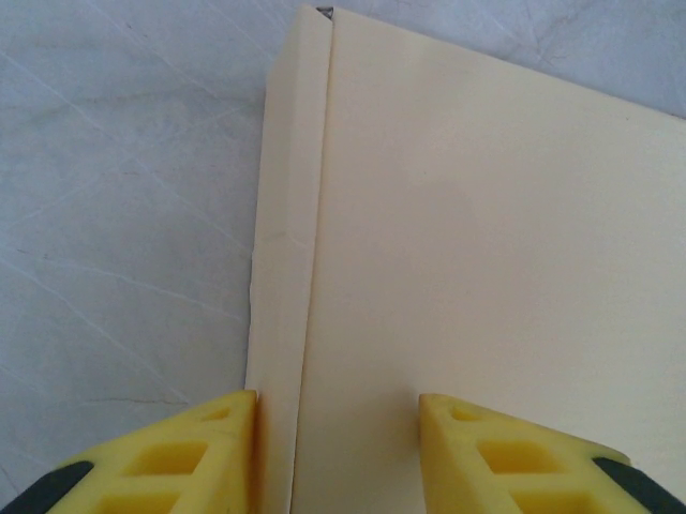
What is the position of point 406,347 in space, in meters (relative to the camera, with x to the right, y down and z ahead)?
(0.017, 0.022, 0.101)

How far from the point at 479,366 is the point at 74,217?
0.110 m

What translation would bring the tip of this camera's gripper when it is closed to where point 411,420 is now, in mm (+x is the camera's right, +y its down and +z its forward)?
(17, 4, 9)

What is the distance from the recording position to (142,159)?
4.28 inches

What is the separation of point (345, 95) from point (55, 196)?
0.244 feet

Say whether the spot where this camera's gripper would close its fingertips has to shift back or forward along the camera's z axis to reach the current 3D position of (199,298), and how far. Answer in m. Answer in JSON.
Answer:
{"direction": "forward", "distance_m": 0.022}

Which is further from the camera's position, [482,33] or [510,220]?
[482,33]

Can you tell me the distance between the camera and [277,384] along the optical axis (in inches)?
3.39

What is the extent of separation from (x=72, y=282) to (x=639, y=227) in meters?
0.175

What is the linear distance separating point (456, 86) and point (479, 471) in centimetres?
9.1

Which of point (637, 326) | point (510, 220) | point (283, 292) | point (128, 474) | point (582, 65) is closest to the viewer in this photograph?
point (128, 474)

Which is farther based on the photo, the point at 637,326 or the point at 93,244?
the point at 637,326

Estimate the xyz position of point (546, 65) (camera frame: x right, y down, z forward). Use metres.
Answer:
(0.080, -0.074, 0.159)

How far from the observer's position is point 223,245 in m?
0.116

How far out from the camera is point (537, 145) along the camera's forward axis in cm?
12.3

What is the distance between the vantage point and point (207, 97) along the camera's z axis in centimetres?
11.4

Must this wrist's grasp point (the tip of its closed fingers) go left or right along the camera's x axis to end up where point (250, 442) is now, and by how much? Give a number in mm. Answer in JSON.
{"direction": "left", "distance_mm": 17}

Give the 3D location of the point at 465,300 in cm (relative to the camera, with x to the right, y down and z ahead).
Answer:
(3.4, 1.1, 11.0)

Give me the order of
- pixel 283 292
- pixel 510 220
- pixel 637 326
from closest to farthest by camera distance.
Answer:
pixel 283 292
pixel 510 220
pixel 637 326

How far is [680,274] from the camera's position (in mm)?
154

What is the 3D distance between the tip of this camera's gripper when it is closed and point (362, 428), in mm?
7

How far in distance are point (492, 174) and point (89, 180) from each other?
0.105m

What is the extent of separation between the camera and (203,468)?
0.203 feet

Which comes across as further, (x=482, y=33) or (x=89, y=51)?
(x=482, y=33)

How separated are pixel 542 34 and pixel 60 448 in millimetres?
205

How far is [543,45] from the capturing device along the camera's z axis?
0.159 metres

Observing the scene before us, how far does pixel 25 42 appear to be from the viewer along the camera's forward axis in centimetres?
9.9
